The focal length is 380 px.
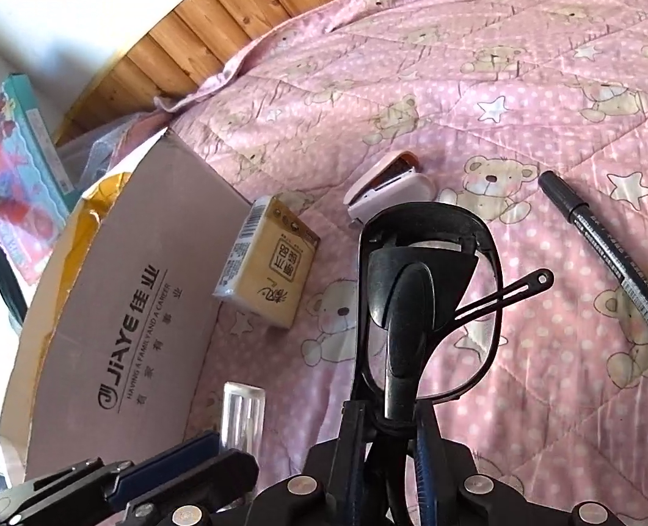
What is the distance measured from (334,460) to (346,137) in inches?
11.77

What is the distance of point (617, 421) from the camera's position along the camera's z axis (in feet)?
0.378

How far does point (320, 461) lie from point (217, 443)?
0.080 m

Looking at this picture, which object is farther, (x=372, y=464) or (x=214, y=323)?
(x=214, y=323)

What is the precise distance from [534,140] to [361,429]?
224 millimetres

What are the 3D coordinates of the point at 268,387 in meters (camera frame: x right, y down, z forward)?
(-0.038, 0.080, 0.236)

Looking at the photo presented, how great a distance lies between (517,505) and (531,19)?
1.468 ft

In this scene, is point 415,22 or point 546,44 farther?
point 415,22

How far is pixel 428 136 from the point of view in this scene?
0.903ft

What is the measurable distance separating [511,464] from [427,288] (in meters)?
0.099

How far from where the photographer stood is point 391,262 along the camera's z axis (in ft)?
0.389

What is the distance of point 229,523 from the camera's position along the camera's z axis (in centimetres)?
6.8

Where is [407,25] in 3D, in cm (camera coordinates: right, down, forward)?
(9.4, -32.0, 42.0)

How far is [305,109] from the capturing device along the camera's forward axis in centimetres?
41.4

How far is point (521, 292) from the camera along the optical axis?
0.355ft

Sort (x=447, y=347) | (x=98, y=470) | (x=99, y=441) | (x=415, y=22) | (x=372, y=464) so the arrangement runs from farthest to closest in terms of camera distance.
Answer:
1. (x=415, y=22)
2. (x=99, y=441)
3. (x=447, y=347)
4. (x=98, y=470)
5. (x=372, y=464)

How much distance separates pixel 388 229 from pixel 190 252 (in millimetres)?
203

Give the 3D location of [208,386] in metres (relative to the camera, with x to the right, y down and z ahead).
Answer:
(-0.092, 0.092, 0.271)

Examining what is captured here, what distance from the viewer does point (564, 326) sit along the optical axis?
0.500 ft

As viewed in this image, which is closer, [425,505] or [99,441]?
[425,505]

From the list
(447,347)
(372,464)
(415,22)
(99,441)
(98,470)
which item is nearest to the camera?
(372,464)

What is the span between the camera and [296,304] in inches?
10.12

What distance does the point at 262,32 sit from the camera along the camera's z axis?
571mm
